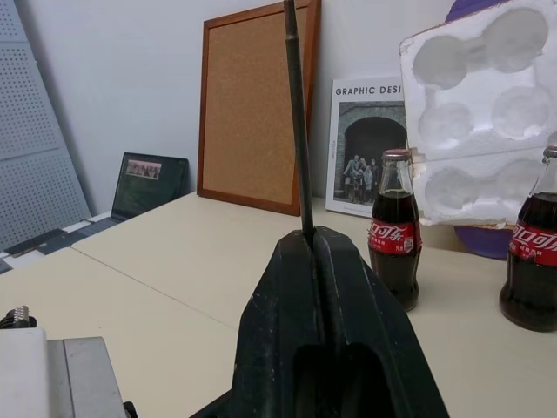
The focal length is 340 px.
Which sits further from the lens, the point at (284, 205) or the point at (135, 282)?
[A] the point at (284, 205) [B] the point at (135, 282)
A
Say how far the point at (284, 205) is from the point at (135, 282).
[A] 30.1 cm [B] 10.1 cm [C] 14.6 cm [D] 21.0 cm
A
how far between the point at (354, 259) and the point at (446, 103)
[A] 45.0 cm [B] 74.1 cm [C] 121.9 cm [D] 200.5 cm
A
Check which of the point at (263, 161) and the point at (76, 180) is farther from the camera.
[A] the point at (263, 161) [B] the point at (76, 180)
B
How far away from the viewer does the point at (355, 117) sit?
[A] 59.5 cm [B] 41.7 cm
A
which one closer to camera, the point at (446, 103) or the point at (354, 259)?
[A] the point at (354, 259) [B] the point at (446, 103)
A
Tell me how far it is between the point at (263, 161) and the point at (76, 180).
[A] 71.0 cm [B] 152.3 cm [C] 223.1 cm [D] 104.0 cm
D
